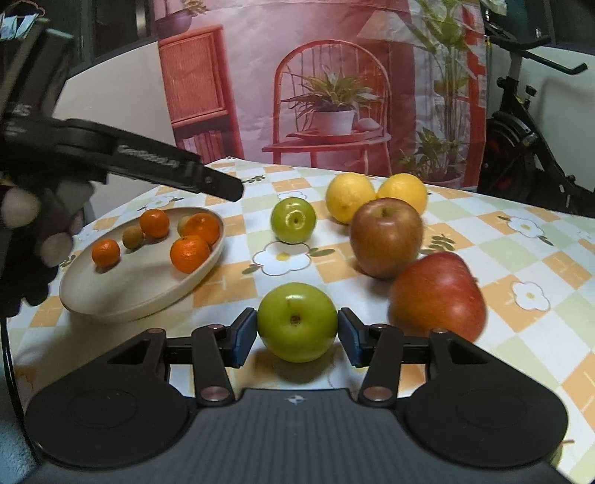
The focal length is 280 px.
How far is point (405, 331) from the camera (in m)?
0.14
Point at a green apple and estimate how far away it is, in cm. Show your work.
Position in the image: (296, 318)
Opposite edges: (297, 282), (297, 362)
Apparent size = 362 - 282 = 80 px
Real size ≈ 4.1 cm
Depth = focal length × real size / apparent size = 280 × 4.1 / 80 = 14.3 cm
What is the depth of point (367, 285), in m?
0.22
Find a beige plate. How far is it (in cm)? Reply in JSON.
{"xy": [143, 283], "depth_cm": 24.6}
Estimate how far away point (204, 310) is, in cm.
21.3
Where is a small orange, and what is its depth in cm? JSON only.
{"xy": [153, 222], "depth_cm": 30.3}
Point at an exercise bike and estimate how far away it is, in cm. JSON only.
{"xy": [511, 175], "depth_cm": 94.7}
